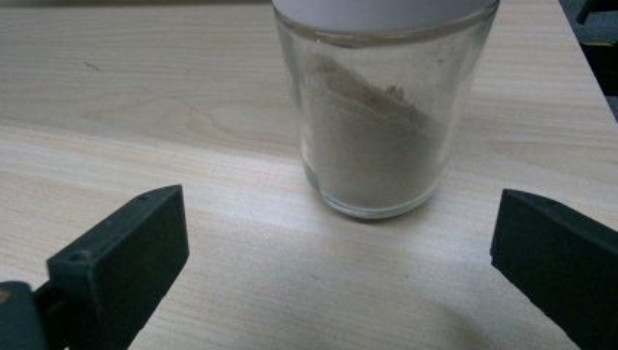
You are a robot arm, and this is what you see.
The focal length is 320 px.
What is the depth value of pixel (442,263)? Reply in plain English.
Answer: Looks like 0.113 metres.
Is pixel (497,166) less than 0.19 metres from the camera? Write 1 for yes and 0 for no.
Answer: 1
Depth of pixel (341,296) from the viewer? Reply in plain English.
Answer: Estimated at 0.110 metres.
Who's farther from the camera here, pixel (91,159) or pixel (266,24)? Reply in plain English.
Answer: Pixel (266,24) sits farther back.
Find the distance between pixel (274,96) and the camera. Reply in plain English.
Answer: Estimated at 0.184 metres.
